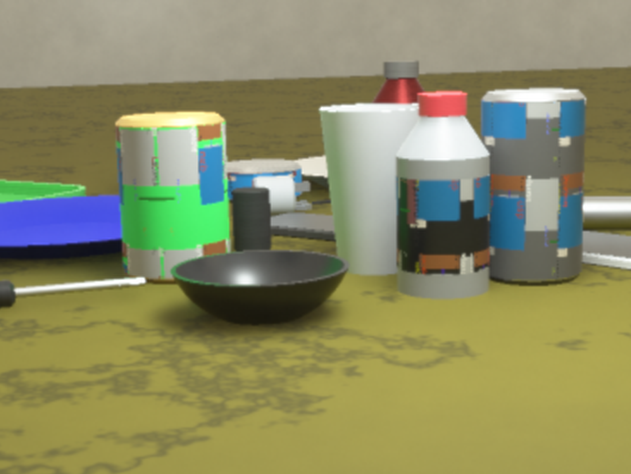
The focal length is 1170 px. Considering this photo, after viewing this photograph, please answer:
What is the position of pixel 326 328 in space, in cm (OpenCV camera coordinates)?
(0.6, 5.2, 65.9)

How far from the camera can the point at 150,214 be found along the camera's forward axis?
2.543 feet

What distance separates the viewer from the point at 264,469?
0.448m

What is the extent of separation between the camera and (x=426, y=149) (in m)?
0.714

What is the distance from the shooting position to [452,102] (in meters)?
0.717

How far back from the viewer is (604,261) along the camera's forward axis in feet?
2.635

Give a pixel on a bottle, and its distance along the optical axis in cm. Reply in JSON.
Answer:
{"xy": [442, 204], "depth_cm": 71.3}

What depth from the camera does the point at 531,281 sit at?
0.747 metres

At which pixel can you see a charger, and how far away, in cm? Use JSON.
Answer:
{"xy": [283, 193], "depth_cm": 104.3}

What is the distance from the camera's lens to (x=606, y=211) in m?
0.935

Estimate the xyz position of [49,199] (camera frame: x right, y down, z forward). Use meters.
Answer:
(-0.243, -0.034, 1.071)

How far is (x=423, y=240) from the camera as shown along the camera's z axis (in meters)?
0.720

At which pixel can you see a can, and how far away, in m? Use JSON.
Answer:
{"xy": [535, 185], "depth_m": 0.736}
